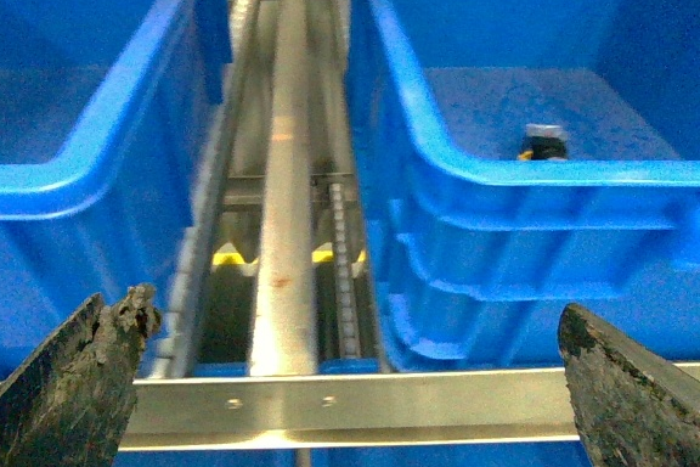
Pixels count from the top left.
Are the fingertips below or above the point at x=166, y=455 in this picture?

above

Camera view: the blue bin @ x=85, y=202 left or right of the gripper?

left

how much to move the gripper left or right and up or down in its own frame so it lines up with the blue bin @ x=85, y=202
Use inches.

left by 4.0 inches / down by 1.2 inches

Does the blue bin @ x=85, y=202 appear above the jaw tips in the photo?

yes

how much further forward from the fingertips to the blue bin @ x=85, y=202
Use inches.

3.9 inches

